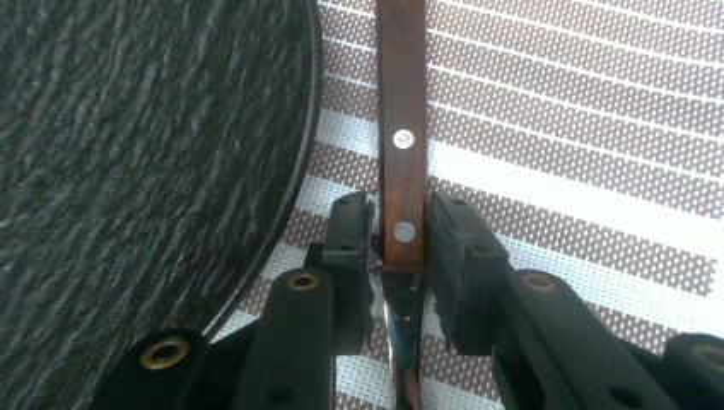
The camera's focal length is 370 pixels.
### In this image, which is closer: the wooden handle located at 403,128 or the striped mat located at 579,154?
The wooden handle

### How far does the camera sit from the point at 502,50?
12.2 centimetres

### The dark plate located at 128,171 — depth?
10.9 centimetres

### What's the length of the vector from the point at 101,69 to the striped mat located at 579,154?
15.2 centimetres

